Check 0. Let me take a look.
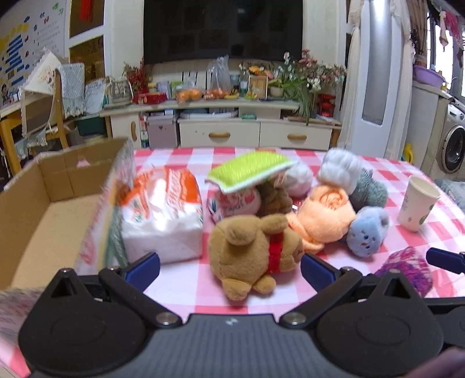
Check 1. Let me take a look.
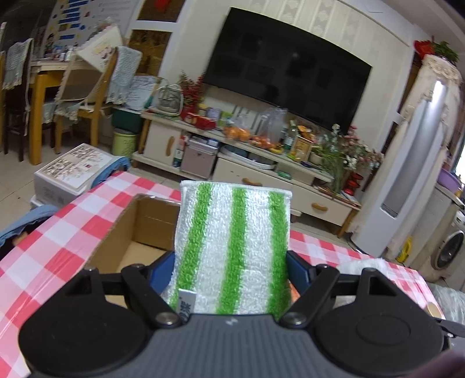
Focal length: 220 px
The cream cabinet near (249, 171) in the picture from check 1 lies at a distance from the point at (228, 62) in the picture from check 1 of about 0.77 meters.
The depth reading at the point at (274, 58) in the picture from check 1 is 1.19 meters.
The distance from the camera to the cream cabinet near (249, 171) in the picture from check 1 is 1.32 meters.
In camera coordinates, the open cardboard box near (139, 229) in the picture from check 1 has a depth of 0.31 meters.
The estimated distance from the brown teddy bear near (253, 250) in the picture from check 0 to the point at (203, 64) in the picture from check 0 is 1.49 meters.
